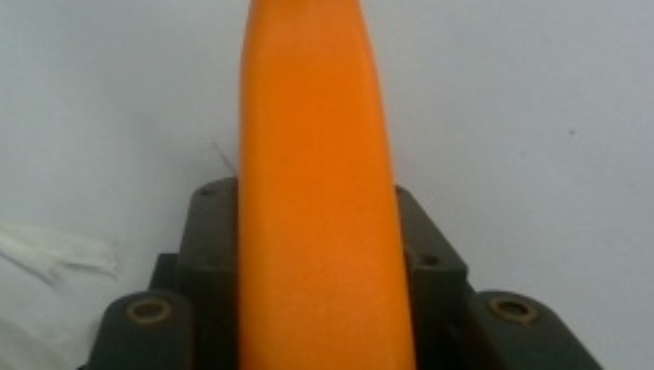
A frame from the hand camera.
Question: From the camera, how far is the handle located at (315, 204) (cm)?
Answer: 8.0 cm

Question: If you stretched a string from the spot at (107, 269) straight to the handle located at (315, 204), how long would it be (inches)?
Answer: 3.4 in

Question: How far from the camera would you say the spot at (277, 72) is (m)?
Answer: 0.089 m

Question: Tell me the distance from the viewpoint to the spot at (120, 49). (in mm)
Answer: 172 mm

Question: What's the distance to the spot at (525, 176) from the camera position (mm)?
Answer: 170 mm

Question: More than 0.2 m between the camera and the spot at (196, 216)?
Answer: No

